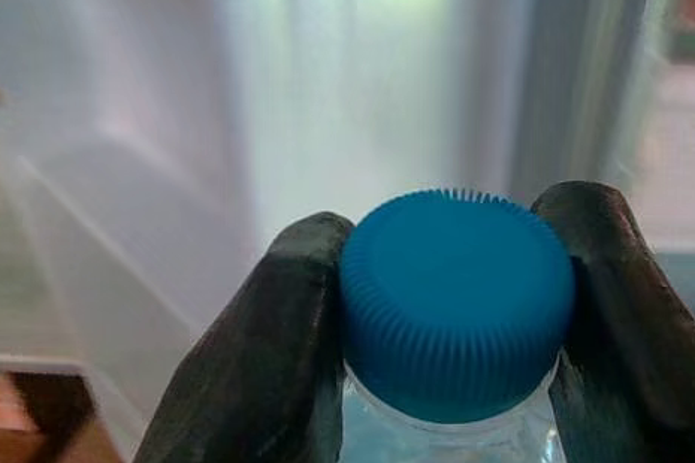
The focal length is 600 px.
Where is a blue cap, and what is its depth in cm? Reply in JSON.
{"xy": [456, 277], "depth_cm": 7.2}
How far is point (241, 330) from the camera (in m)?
0.065
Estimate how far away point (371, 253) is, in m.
0.075
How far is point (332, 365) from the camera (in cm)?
7.0
